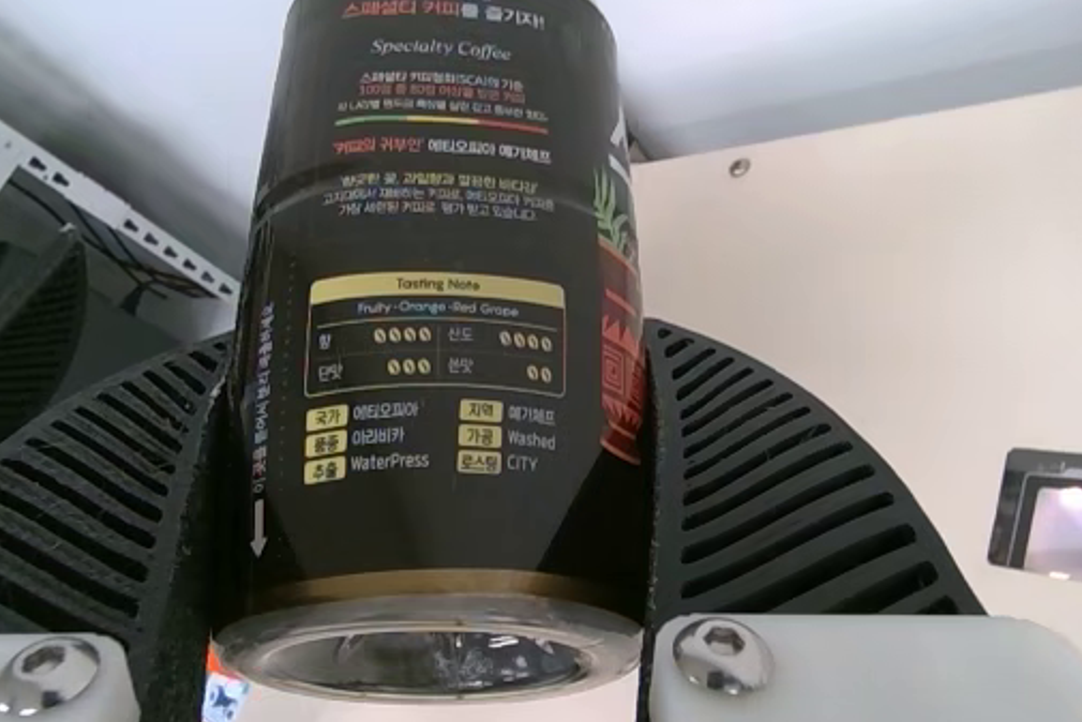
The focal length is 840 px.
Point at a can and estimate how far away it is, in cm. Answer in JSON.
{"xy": [438, 540], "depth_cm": 8.9}
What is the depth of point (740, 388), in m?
0.103
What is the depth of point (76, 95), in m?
1.042
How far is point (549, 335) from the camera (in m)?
0.100
